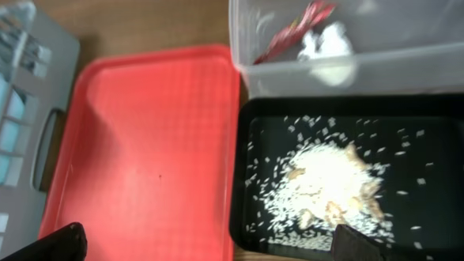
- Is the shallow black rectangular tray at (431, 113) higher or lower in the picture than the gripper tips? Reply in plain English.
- In the picture, the shallow black rectangular tray at (431, 113) appears higher than the gripper tips.
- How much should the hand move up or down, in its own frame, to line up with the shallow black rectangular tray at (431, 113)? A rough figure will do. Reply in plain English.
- It's 22 millimeters down.
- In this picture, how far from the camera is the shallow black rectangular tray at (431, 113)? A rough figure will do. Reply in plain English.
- 298 millimeters or so.
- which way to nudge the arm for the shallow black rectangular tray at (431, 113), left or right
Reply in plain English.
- Right, that's it.
